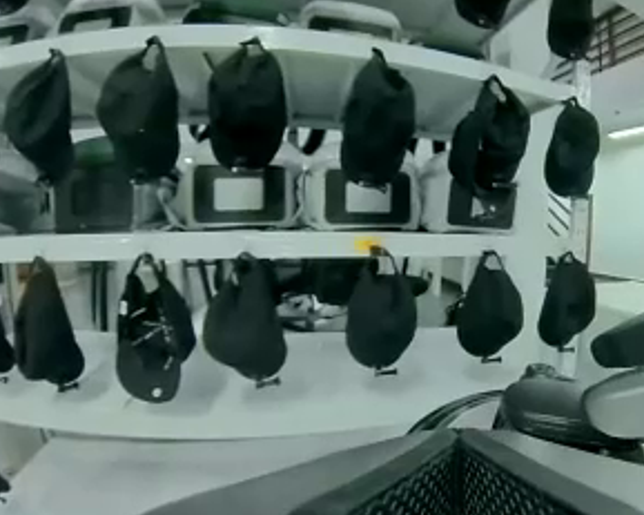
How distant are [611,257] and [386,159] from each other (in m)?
4.557

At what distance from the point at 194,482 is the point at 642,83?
4.946 meters

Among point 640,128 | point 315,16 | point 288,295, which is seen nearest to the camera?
point 315,16

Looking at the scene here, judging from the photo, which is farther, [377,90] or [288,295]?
[288,295]

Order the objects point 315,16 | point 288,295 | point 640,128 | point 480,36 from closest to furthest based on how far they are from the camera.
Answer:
1. point 315,16
2. point 480,36
3. point 288,295
4. point 640,128

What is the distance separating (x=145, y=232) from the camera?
693 millimetres

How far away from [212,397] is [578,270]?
957 mm

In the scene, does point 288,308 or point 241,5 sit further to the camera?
point 288,308

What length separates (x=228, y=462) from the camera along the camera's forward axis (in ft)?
3.953

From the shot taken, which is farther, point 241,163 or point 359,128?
point 241,163

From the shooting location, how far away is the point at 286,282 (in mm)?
2088

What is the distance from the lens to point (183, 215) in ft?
2.914

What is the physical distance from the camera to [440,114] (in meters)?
0.993

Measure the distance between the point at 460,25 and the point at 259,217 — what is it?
1053 mm

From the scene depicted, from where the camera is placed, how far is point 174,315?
2.278 ft

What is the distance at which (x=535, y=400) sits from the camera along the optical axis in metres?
0.167

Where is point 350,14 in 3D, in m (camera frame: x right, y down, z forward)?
(0.035, -0.665, 0.836)

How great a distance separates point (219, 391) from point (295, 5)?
3.984ft

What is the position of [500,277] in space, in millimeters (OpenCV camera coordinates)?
(382, 45, 662)

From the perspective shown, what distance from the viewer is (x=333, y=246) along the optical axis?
2.284 ft

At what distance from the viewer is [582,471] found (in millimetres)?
54

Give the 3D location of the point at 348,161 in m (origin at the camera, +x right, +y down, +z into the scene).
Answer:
(0.048, -0.193, 0.682)

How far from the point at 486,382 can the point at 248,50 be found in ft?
3.181
